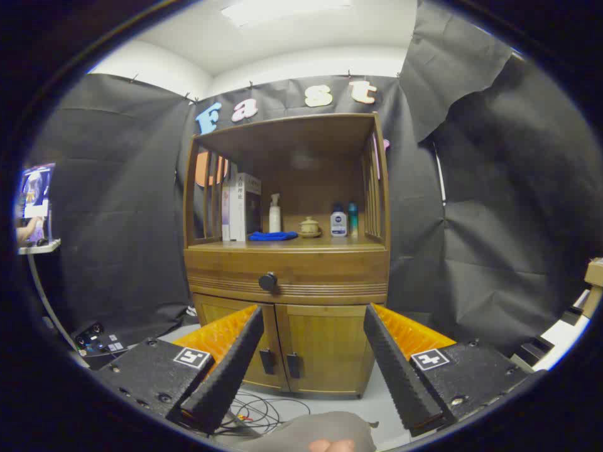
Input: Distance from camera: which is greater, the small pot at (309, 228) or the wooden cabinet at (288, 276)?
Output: The small pot
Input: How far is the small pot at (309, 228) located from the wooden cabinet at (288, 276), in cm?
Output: 30.6 cm
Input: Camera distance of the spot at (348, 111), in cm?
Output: 107.6 cm
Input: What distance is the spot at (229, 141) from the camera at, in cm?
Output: 58.9 cm
